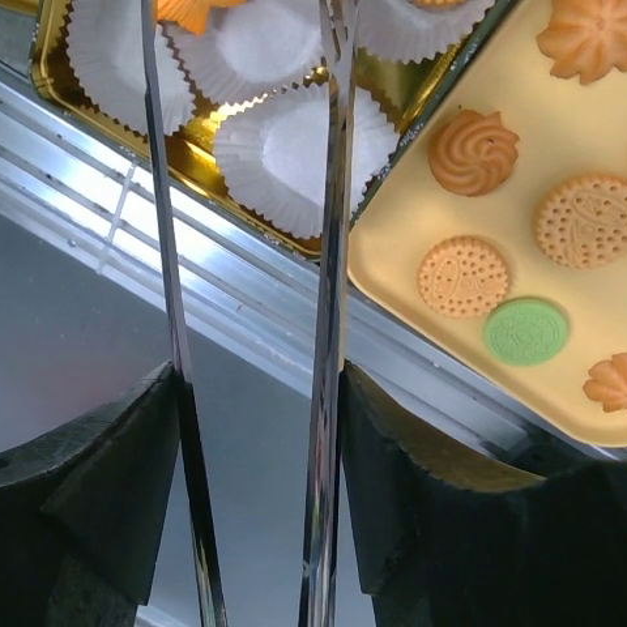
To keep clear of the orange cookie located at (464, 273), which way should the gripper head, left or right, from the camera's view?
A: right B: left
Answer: B
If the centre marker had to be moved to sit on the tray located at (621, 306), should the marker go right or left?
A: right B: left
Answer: A
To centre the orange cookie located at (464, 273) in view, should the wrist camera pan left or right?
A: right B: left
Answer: A
